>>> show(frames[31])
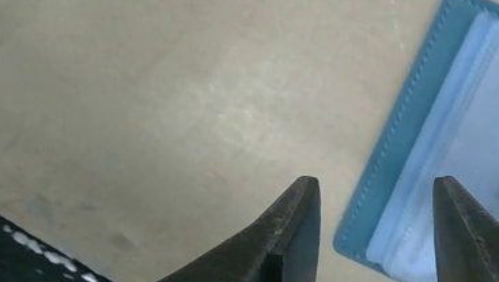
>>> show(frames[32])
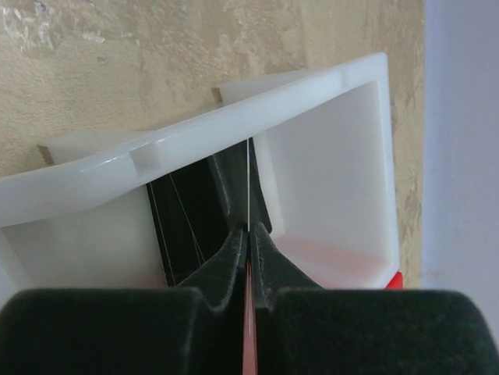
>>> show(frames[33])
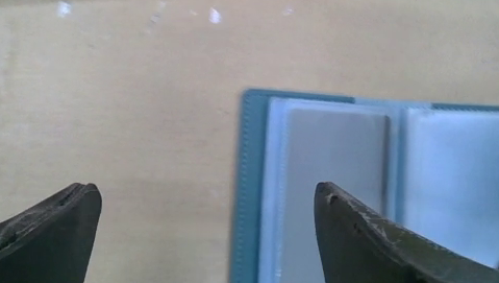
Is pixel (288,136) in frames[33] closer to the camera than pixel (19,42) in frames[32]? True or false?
false

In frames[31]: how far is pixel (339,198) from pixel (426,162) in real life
approx. 3.5 centimeters

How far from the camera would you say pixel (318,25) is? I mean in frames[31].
approx. 20.3 centimeters

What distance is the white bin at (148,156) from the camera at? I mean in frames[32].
approx. 8.1 centimeters

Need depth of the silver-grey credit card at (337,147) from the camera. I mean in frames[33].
approx. 22.8 centimeters

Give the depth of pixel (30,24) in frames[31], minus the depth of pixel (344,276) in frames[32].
5.8 centimeters

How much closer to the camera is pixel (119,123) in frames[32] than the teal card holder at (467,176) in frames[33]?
7.7 centimeters

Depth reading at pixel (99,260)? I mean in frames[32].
approx. 15.2 centimeters

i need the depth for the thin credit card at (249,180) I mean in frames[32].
approx. 20.6 centimeters

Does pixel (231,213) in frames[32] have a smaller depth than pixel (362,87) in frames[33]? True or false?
true

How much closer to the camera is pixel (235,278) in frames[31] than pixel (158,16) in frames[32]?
7.3 centimeters

